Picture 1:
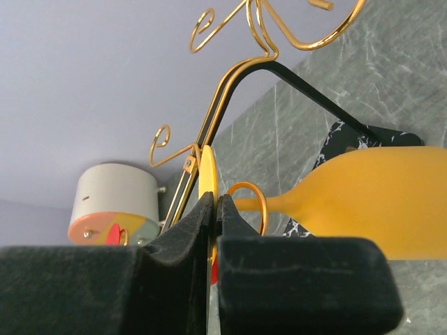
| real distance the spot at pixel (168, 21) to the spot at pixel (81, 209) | 51 cm |
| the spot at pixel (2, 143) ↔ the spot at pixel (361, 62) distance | 82 cm |
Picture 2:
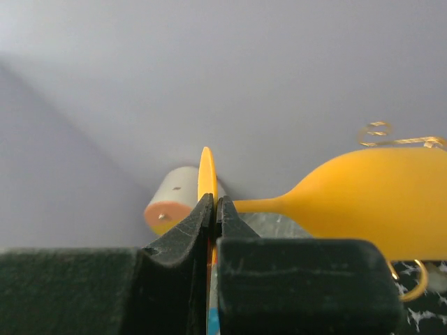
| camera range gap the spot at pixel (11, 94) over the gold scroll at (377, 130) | 21 cm |
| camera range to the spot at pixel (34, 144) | 86 cm |
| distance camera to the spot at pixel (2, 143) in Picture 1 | 67 cm |
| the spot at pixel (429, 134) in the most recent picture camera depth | 60 cm |
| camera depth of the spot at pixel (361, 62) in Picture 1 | 47 cm |
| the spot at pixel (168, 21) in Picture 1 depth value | 48 cm |
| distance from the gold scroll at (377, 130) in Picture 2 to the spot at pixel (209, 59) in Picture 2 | 42 cm |
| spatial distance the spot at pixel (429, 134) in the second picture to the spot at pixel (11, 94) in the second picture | 116 cm |
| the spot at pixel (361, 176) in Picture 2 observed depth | 16 cm |
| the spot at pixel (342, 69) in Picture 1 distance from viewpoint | 50 cm |
